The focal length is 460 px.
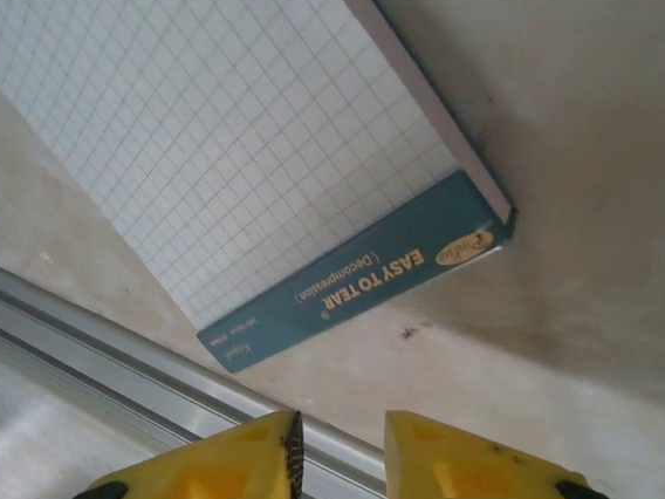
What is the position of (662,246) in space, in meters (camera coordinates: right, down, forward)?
(0.060, -0.001, 0.082)

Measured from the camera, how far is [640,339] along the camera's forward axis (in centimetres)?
9.1

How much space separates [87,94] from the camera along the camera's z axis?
113 millimetres

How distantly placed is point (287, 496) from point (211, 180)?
6.8 cm

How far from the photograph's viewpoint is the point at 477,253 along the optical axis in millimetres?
83

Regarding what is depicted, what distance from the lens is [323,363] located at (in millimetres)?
136

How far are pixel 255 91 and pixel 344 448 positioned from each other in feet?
0.375

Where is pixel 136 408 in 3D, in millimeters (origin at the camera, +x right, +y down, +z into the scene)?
(-87, 71, 204)

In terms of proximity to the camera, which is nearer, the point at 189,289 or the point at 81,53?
the point at 81,53

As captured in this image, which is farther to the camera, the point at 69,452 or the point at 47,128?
the point at 69,452

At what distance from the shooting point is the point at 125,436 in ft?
0.730

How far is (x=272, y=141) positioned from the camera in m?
0.094

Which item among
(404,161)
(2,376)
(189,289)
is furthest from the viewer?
(2,376)

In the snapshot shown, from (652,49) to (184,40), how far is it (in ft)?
0.273

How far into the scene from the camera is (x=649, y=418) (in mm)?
97

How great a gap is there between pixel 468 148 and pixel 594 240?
3.0cm

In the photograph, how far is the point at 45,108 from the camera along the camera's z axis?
122 millimetres

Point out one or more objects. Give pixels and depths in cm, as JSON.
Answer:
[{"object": "notepad", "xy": [234, 125], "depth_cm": 9.7}]
